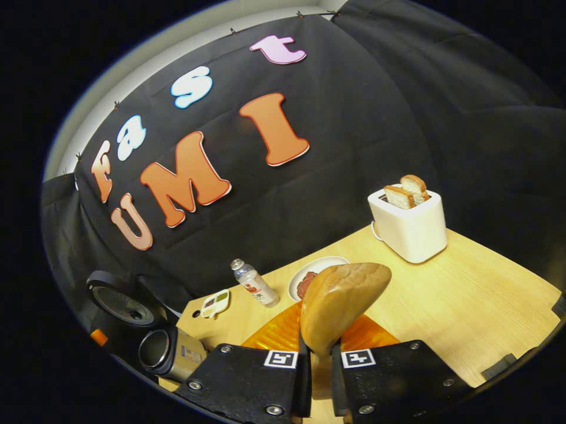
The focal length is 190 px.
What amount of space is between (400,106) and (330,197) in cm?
52.4

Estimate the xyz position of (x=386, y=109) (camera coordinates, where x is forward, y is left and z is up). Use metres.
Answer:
(0.542, -0.373, 0.459)

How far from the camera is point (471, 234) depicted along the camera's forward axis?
0.481m

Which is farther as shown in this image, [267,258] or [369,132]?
[267,258]

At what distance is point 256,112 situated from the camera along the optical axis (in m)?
0.598

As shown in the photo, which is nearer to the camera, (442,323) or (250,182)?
(442,323)

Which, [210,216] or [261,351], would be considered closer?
[261,351]

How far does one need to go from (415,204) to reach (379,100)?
0.511 meters

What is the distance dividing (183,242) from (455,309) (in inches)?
37.02

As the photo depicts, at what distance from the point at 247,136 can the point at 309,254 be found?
21.79 inches

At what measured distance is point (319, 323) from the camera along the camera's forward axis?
0.239 feet

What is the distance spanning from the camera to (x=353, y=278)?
0.073 metres

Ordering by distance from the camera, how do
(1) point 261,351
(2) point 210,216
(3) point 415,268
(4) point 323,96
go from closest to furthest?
(1) point 261,351 < (3) point 415,268 < (4) point 323,96 < (2) point 210,216

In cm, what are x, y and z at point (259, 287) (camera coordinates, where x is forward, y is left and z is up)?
(49.3, 7.3, -24.0)

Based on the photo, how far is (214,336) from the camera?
0.479m

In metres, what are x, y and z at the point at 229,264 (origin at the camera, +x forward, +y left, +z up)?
(0.783, 0.246, -0.259)

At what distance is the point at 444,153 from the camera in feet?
1.561

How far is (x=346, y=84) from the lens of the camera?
536 millimetres

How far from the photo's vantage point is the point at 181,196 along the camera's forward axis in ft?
2.273

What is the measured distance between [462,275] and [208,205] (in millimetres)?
826

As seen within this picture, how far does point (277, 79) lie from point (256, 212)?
0.598 metres

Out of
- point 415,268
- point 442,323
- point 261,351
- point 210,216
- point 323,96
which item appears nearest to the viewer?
point 261,351

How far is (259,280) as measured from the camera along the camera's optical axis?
1.642 ft
